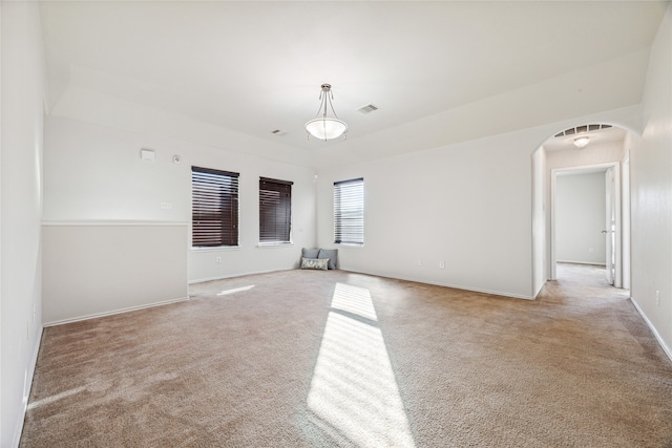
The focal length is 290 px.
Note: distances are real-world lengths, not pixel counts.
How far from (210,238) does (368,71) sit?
13.9 feet

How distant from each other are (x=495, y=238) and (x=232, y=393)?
440 centimetres

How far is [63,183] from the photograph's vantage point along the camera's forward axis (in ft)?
13.4

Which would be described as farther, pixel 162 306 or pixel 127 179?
pixel 127 179

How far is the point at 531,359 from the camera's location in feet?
7.77

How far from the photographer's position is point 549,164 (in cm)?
608

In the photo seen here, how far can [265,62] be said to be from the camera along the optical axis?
321 cm

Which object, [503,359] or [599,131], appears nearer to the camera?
[503,359]

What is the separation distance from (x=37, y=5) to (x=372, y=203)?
17.7 feet

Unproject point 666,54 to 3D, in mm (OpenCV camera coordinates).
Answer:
(2856, -1471, 2490)

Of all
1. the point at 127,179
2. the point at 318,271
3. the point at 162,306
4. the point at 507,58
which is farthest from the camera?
the point at 318,271

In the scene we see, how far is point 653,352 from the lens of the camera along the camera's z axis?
251 cm

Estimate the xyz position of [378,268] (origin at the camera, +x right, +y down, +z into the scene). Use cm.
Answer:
(94, 97, 636)

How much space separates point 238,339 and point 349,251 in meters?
4.36

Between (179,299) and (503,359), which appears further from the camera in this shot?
(179,299)

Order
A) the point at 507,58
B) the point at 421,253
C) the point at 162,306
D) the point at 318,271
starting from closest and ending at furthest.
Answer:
the point at 507,58 → the point at 162,306 → the point at 421,253 → the point at 318,271

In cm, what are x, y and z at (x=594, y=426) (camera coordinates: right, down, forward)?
(141, 110, 157)

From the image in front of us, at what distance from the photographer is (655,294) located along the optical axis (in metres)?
2.88

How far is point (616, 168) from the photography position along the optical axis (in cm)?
534

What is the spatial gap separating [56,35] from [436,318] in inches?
193

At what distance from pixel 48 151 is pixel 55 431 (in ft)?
13.4

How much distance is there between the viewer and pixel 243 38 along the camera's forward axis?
9.23 feet

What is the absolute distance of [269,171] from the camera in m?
6.66
